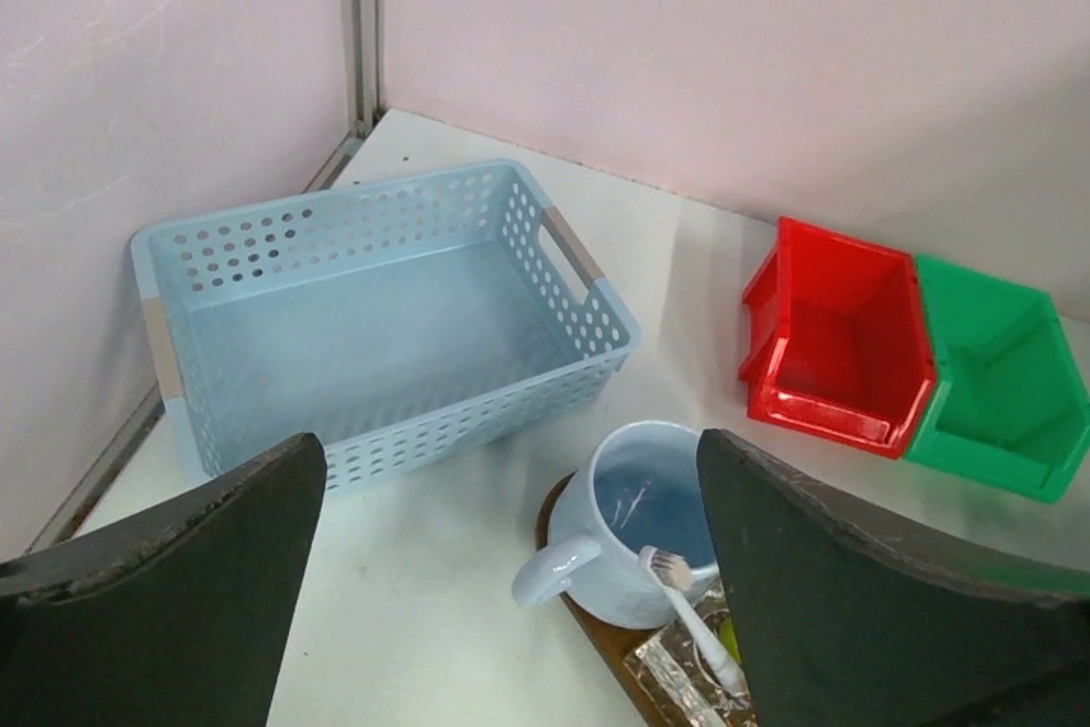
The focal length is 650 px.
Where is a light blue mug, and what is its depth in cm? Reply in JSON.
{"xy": [630, 506], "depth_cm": 42.5}
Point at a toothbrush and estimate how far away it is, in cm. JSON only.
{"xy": [665, 564], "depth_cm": 25.3}
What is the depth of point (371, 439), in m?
0.377
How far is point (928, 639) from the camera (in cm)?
6.6
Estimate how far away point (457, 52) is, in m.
0.647
